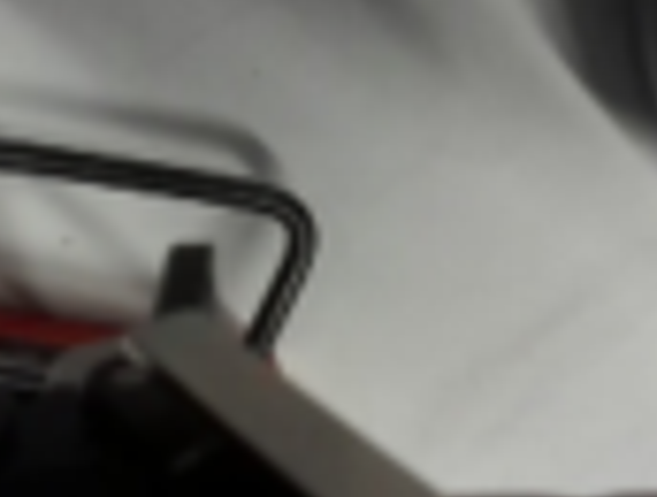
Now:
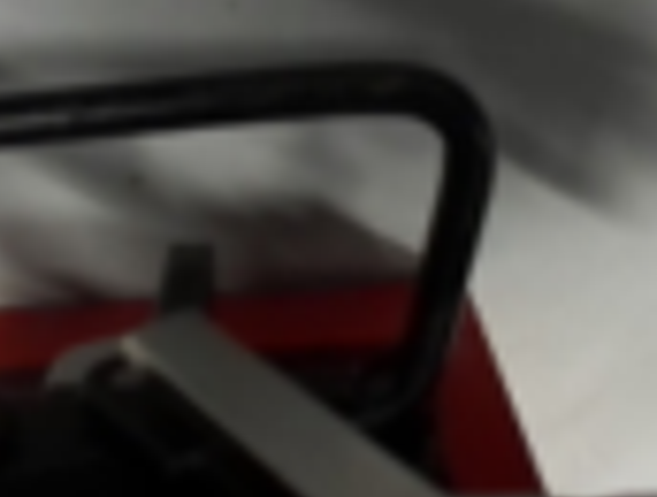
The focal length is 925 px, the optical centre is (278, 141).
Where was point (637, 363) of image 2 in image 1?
hidden
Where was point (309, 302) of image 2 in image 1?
hidden
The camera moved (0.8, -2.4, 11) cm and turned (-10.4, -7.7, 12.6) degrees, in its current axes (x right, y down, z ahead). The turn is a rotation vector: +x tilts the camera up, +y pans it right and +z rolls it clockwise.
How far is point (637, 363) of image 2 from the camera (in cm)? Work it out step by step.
Match in image 1: hidden, so can't triangulate
Depth ≈ 20.9 cm
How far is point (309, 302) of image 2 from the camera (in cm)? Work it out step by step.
Match in image 1: hidden, so can't triangulate
Depth ≈ 18.5 cm
